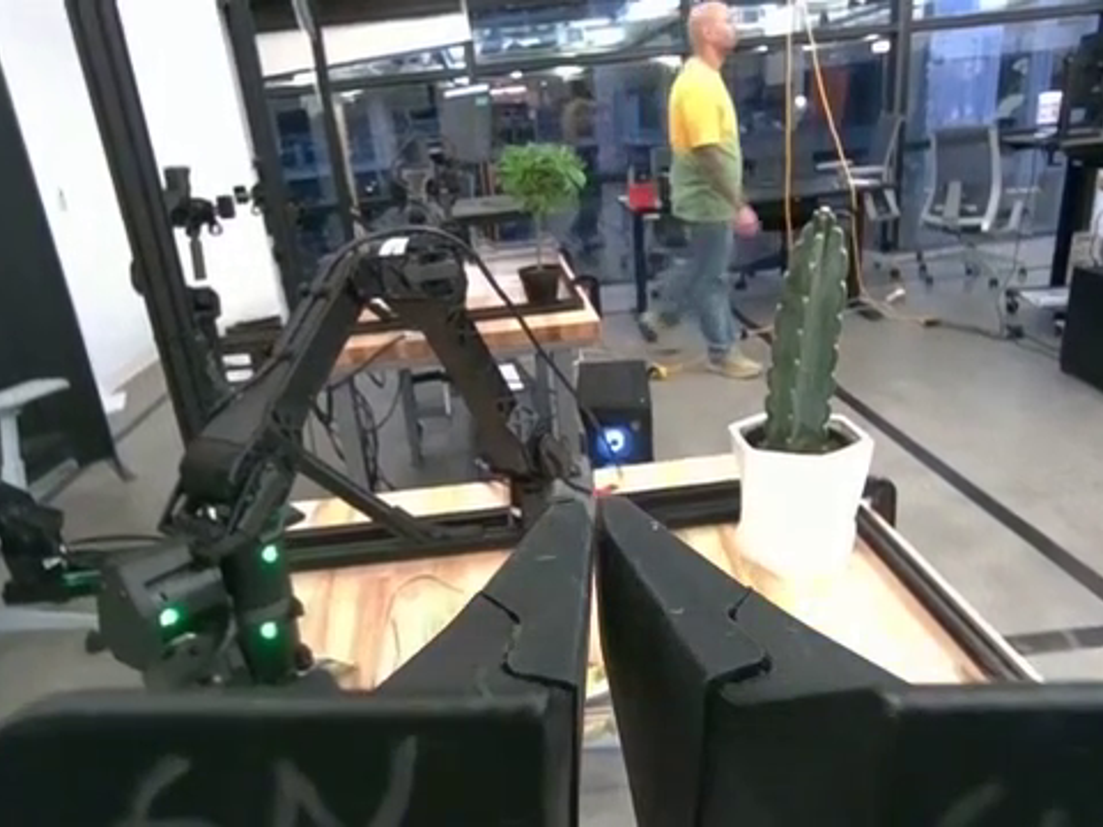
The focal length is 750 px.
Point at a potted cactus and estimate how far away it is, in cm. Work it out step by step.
Pixel: (800, 446)
Edge pixels: (790, 272), (810, 570)
Span in pixels = sqrt((810 - 790)**2 + (570 - 272)**2) = 299 px
True span ~ 30.7 cm
Distance = focal length * true span / span in pixels = 750 * 30.7 / 299 = 77.0 cm
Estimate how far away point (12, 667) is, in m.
2.109
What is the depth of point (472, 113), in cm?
328.5
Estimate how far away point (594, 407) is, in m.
2.274
